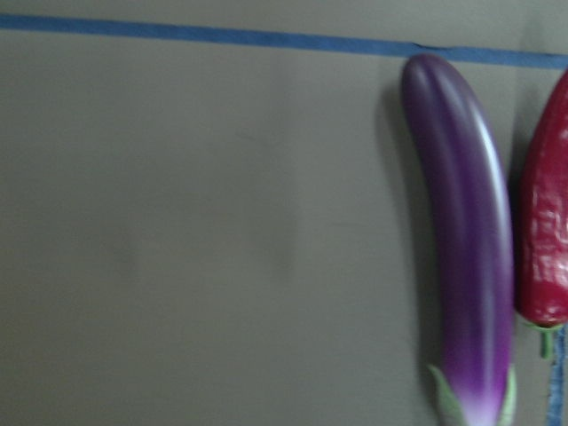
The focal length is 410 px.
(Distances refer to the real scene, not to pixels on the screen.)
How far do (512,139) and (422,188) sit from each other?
65 mm

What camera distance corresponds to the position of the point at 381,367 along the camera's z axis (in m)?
0.263

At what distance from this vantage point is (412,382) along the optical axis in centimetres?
26.3

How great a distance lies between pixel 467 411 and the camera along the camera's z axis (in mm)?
231

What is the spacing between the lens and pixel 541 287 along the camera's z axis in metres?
0.233

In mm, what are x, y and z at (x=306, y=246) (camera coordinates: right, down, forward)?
(14, 20, 264)

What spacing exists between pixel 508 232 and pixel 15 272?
30.2 cm

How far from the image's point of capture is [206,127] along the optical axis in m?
0.264

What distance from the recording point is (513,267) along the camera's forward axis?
246mm

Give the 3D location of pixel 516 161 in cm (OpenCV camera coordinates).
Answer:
(14.7, -3.4, 26.2)

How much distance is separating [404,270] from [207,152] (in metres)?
0.147

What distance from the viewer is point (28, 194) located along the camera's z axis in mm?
264

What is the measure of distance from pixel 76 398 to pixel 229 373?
0.325 feet

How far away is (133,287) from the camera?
0.263m

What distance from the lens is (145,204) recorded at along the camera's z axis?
263 millimetres

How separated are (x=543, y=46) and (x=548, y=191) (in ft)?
0.321

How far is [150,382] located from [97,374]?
0.034 metres

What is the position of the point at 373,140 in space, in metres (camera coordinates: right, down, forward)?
(0.057, -0.048, 0.264)
